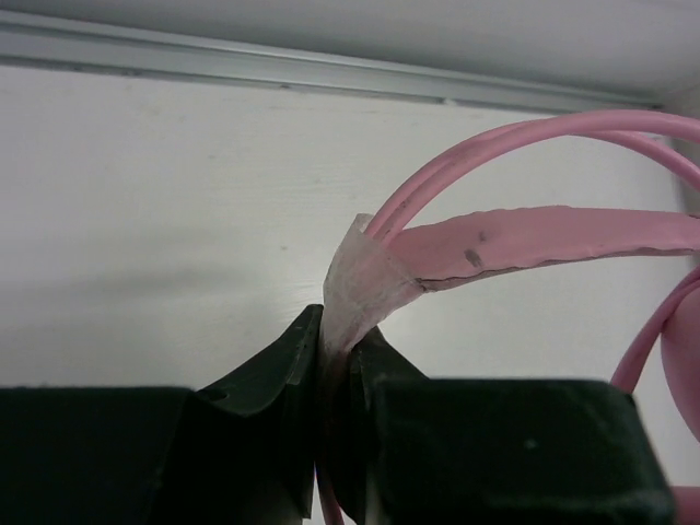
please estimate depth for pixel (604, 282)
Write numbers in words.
sixty-one centimetres
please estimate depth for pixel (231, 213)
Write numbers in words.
forty centimetres
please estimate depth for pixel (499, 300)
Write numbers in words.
fifty-two centimetres
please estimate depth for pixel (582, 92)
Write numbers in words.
sixty-seven centimetres
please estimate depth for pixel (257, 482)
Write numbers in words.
six centimetres
